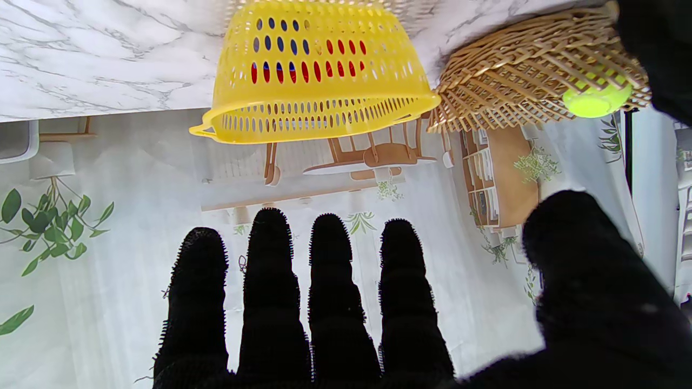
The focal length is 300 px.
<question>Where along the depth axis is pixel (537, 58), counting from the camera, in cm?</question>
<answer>about 23.9 cm</answer>
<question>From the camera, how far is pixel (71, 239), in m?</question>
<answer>about 0.540 m</answer>
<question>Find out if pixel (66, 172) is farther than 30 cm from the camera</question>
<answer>yes</answer>
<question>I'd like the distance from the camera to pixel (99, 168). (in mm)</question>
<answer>about 563 mm</answer>
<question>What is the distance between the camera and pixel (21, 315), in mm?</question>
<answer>about 510 mm</answer>
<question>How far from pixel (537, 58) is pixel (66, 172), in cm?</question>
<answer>about 74.2 cm</answer>
